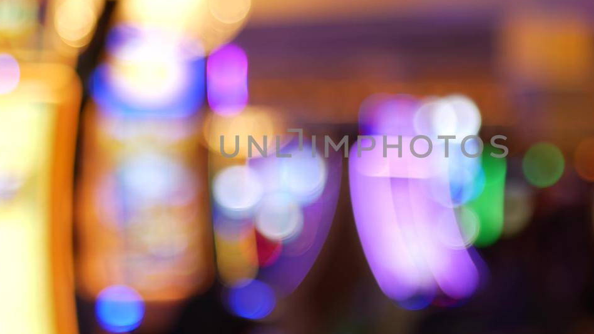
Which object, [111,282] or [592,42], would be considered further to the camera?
[592,42]

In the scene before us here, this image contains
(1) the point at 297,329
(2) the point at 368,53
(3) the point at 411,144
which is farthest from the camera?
(2) the point at 368,53

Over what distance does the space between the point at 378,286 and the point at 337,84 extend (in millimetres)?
7648

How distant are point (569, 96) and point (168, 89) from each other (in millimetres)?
6953

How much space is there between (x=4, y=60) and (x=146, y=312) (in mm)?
2639

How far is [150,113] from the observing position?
15.4ft

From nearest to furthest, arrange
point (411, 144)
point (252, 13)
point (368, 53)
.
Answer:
point (411, 144), point (252, 13), point (368, 53)

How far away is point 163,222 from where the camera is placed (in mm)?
4911

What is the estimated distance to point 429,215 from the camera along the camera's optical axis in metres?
7.30

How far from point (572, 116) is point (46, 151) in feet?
28.1

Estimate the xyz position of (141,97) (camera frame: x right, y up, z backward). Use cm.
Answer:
(-64, 29, -467)

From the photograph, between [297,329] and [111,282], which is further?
[297,329]

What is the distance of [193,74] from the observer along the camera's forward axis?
15.0 feet

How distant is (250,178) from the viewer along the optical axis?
875 centimetres

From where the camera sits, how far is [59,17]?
2.94m

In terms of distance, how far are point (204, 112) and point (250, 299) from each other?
2.66 metres

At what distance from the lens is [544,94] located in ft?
34.9

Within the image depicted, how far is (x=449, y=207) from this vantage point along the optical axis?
24.5 ft

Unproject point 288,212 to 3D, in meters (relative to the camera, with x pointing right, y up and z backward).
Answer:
(-0.06, -0.32, -7.90)

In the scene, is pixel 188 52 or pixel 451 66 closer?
pixel 188 52

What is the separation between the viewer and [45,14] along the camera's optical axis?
2.88m

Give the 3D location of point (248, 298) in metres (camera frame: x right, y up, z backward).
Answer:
(-0.30, -0.83, -7.15)

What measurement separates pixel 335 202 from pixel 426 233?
680mm
